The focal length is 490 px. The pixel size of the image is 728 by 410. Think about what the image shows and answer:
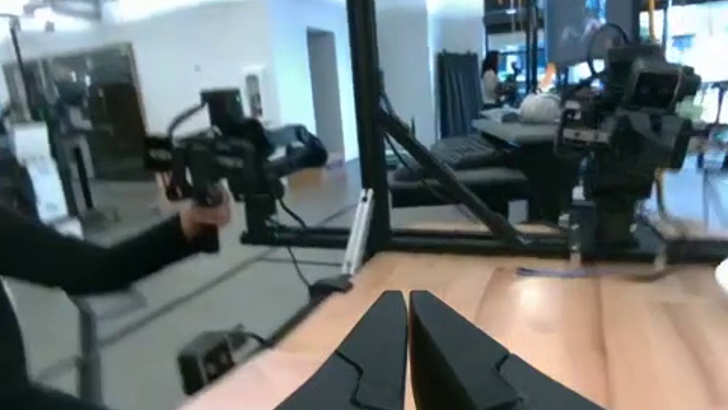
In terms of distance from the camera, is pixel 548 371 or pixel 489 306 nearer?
pixel 548 371

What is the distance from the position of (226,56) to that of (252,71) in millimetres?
311

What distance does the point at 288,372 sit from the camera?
435 millimetres

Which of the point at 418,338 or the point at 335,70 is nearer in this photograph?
the point at 418,338

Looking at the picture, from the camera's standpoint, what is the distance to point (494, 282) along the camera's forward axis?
2.146 ft

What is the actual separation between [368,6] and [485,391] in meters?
0.757

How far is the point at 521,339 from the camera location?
1.637ft

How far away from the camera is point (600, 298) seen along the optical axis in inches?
22.90

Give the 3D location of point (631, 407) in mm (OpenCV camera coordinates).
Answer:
(213, 161, 380)

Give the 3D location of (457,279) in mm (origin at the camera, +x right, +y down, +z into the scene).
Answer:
(130, 103, 677)

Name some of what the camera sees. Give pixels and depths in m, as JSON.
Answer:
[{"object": "table", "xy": [551, 338], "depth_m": 0.498}]

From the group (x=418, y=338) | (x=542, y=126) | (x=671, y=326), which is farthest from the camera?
(x=542, y=126)

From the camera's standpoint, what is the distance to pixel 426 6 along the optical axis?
550.0 centimetres

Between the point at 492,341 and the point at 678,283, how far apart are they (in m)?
0.649

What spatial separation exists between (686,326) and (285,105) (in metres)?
5.383

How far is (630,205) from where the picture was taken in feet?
2.227

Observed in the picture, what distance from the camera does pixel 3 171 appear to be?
4.019 meters

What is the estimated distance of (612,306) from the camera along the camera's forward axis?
1.827ft
